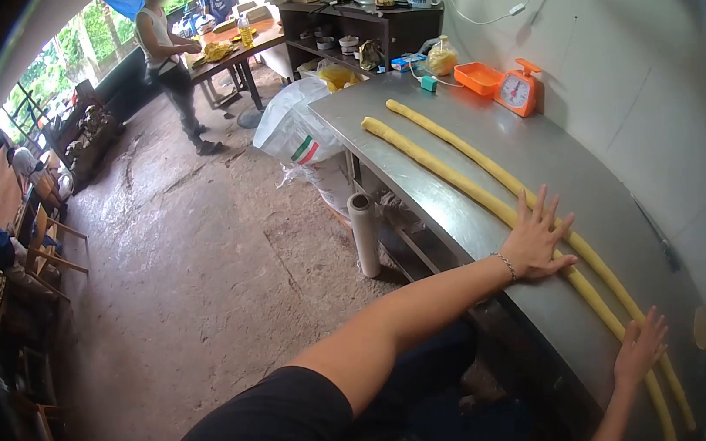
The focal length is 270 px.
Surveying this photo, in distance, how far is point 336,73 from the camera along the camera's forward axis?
133.3cm

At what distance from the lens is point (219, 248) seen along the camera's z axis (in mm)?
1403

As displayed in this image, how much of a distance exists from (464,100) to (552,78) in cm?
30.6

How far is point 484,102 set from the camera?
27.83 inches

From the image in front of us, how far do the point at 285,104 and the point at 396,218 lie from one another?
0.62 metres

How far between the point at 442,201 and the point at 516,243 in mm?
170

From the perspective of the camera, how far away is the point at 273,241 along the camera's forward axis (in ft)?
4.62

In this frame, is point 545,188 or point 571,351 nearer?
point 571,351

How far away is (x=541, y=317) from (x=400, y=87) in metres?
0.74

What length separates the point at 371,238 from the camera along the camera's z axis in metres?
0.95

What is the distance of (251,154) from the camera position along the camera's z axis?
6.063ft

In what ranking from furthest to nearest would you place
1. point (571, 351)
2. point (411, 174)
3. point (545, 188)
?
point (411, 174) → point (545, 188) → point (571, 351)

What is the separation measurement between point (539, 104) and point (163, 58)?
2133 mm

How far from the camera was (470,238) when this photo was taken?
0.46m

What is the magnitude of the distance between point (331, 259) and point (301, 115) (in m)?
0.73

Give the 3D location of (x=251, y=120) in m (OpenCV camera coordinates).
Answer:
(-0.904, -0.884, 2.120)

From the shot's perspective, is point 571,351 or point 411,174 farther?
point 411,174

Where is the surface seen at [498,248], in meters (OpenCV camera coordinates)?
(0.271, 0.050, 0.448)

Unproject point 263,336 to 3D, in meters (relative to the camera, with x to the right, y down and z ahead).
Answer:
(-0.424, 0.527, 1.108)

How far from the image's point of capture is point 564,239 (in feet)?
1.41

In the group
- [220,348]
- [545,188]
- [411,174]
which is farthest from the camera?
[220,348]

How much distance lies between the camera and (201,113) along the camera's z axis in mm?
2492

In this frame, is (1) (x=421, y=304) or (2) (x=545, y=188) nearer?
(1) (x=421, y=304)
